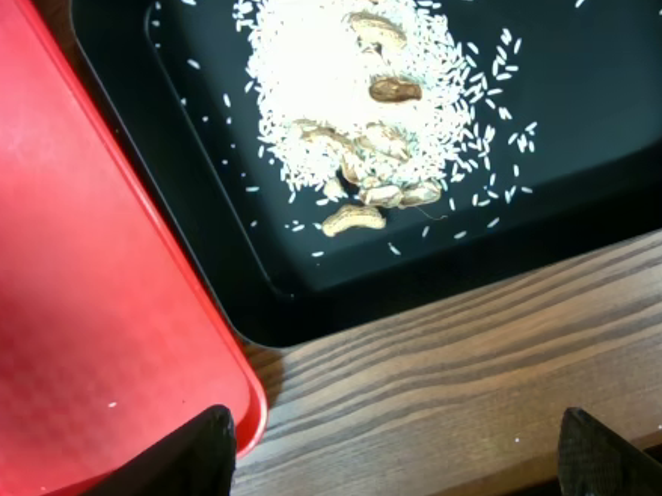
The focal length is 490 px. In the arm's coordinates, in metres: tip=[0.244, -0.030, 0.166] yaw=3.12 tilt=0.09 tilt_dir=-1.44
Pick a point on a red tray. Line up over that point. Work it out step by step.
Red tray: pixel (79, 352)
Where the gripper would land: (401, 209)
Gap right in the picture ≈ -0.197 m
Gap up in the picture ≈ -0.094 m
Picture right, in the arm's axes = (cos(yaw), sin(yaw)) = (cos(3.12), sin(3.12)) = (-1.000, 0.022)
Picture up, in the arm's axes = (-sin(yaw), cos(yaw)) = (-0.022, -1.000)
Move = gap right * picture right + gap up * picture up = -0.197 * (-1.000, 0.022) + (-0.094) * (-0.022, -1.000) = (0.199, 0.090) m
Goal = tip + move = (0.244, -0.030) + (0.199, 0.090) = (0.443, 0.060) m
Length of the move = sqrt(0.199^2 + 0.090^2) = 0.218 m
Lined up already (within 0.02 m)? 0.218 >= 0.02, so no
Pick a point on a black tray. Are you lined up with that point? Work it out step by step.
Black tray: pixel (656, 94)
Where the gripper would land: (401, 209)
Gap right in the picture ≈ 0.121 m
Gap up in the picture ≈ 0.059 m
Picture right, in the arm's axes = (cos(yaw), sin(yaw)) = (cos(3.12), sin(3.12)) = (-1.000, 0.022)
Picture up, in the arm's axes = (-sin(yaw), cos(yaw)) = (-0.022, -1.000)
Move = gap right * picture right + gap up * picture up = 0.121 * (-1.000, 0.022) + 0.059 * (-0.022, -1.000) = (-0.122, -0.056) m
Goal = tip + move = (0.244, -0.030) + (-0.122, -0.056) = (0.122, -0.086) m
Length of the move = sqrt((-0.122)^2 + (-0.056)^2) = 0.134 m
Lined up (within 0.02 m)? 0.134 >= 0.02, so no
